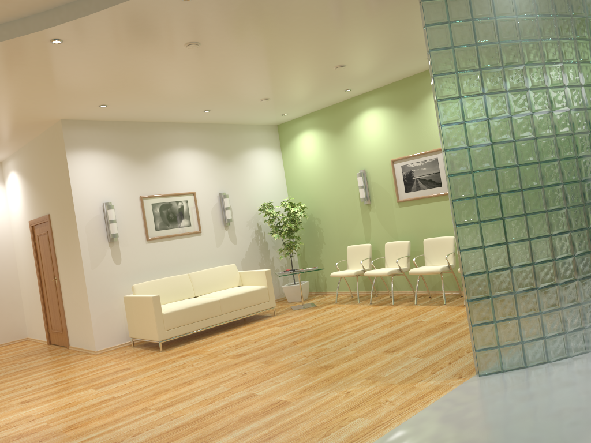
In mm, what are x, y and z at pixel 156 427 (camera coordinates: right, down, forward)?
(-1090, 1609, 4002)

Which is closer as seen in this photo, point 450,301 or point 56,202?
point 450,301

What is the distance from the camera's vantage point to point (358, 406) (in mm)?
3792

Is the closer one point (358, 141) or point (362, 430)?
point (362, 430)

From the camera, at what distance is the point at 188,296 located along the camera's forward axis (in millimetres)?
7812

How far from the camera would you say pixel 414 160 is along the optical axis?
310 inches

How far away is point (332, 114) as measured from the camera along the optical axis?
29.4 feet

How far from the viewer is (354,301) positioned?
8.34m

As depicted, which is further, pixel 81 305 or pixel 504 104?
pixel 81 305

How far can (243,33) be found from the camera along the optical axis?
16.6 ft

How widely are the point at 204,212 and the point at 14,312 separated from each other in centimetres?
414

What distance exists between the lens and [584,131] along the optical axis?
4.32 metres

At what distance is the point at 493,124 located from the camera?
4.07 m

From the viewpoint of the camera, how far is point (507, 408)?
11.0 feet

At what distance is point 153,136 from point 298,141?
275cm

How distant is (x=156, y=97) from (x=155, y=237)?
2.23 metres

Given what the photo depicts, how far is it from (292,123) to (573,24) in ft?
19.3

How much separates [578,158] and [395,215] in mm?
4068

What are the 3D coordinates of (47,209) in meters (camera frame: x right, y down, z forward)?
(-3.89, -0.19, 8.02)

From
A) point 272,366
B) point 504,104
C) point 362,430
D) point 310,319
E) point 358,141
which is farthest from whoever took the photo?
point 358,141

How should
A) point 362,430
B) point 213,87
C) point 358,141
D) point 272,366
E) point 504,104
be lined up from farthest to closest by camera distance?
point 358,141 > point 213,87 > point 272,366 > point 504,104 > point 362,430

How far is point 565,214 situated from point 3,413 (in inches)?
216

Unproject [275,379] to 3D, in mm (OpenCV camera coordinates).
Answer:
(-191, 1472, 4774)
